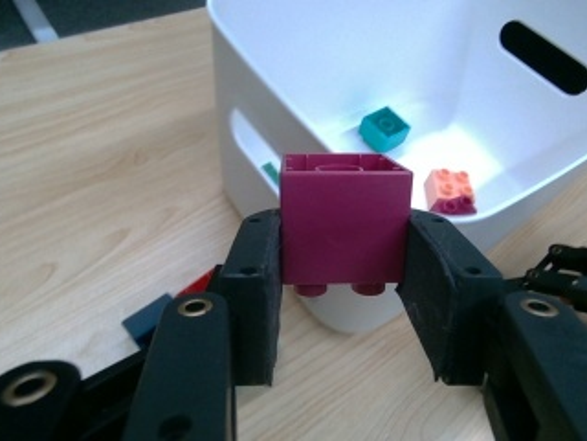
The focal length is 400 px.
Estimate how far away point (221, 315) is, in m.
0.065
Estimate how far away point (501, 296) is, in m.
0.070
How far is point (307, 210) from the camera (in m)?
0.094
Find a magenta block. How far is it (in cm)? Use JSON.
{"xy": [345, 221], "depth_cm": 9.5}
